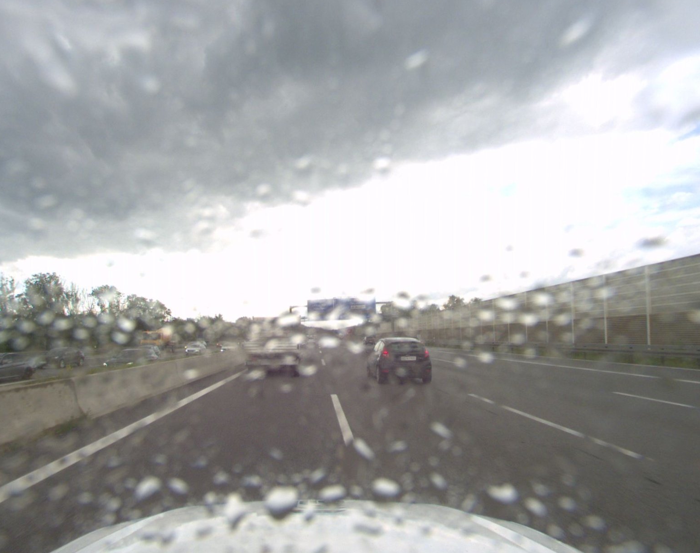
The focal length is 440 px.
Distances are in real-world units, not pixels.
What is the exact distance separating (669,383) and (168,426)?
14198 mm

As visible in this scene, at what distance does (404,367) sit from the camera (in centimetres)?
1208

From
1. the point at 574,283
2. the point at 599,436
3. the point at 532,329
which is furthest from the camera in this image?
the point at 532,329

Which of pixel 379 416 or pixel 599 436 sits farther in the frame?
pixel 379 416

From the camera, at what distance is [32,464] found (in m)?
4.75

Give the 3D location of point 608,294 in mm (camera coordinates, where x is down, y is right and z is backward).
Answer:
(1471, 17941, -33382)

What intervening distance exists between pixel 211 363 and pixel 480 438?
46.2 ft

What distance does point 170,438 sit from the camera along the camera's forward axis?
6332mm

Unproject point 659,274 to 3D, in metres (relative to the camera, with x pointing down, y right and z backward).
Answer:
(0.11, 18.40, -29.03)

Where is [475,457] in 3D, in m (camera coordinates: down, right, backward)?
(2.23, 1.51, -5.41)

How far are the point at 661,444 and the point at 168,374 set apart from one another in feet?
38.2

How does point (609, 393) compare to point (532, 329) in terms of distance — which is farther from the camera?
point (532, 329)

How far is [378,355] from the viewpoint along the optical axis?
1221 cm

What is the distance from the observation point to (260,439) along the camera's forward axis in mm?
6239

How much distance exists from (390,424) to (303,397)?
3.89 m

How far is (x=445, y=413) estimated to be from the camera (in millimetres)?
8568

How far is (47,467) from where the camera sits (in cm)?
464

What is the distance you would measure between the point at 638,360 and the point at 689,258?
6232 millimetres

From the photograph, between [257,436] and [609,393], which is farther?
[609,393]

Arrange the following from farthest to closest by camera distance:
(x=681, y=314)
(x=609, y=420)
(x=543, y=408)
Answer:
(x=681, y=314), (x=543, y=408), (x=609, y=420)

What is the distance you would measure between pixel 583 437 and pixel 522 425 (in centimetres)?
104

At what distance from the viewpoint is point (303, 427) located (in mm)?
7118

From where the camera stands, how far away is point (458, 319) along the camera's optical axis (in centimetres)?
6698
